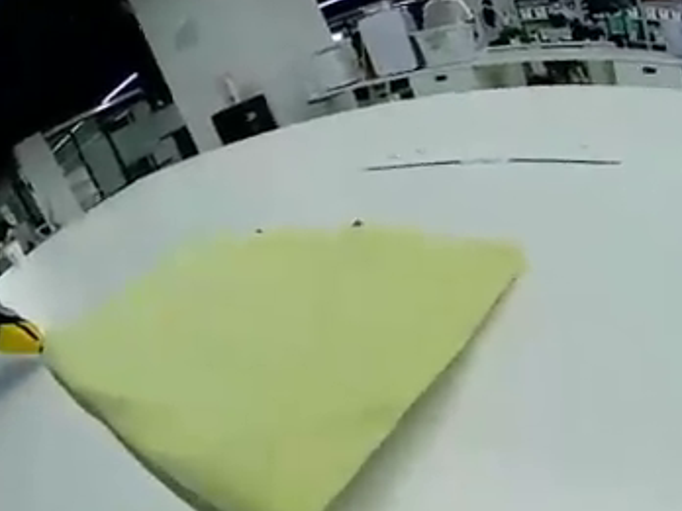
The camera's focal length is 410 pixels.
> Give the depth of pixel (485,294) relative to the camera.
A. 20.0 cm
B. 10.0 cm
A.
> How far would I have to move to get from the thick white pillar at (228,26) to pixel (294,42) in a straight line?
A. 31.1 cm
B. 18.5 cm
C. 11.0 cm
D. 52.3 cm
D.
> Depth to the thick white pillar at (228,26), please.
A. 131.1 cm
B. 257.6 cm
B.
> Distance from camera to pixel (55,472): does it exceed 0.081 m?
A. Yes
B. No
A.
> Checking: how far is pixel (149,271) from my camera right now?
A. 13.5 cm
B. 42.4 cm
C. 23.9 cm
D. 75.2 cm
B.
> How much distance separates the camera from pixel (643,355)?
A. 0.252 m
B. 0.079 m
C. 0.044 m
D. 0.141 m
D.
